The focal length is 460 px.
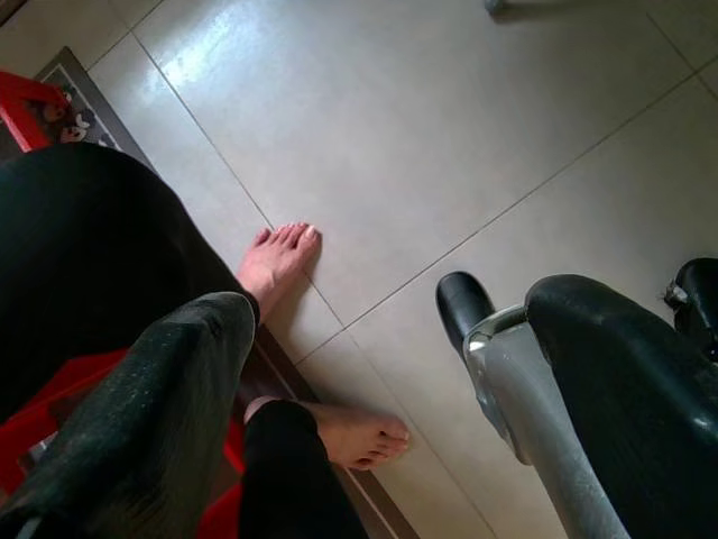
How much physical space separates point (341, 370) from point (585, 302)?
0.645 metres

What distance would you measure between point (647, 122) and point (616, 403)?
2.243ft

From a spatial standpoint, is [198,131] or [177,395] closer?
[177,395]

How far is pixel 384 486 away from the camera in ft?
2.315

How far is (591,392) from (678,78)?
0.710 m

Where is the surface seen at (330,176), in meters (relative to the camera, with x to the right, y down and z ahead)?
(-0.049, -0.138, 0.689)

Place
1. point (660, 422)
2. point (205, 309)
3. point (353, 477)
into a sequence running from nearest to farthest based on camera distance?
point (660, 422) → point (205, 309) → point (353, 477)

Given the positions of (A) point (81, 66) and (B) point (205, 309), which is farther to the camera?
(A) point (81, 66)

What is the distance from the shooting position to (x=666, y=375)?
0.061 meters

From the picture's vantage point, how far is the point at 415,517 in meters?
0.701

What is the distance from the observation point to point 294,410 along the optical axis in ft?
2.044

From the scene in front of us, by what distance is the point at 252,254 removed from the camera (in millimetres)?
692

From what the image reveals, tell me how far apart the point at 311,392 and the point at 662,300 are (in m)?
0.523

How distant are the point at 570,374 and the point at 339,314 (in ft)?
2.039

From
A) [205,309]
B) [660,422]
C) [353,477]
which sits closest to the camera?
[660,422]

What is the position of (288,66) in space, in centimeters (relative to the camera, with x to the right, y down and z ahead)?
(-11.3, -30.5, 68.9)

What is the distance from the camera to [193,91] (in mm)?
715

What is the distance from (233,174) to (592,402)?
69.9 centimetres

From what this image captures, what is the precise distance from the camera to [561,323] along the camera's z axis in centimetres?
8.7

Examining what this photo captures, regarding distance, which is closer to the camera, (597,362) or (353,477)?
(597,362)

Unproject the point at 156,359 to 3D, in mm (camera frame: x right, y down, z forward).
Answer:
(-30, 13, 67)

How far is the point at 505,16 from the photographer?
0.638 metres

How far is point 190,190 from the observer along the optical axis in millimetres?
724
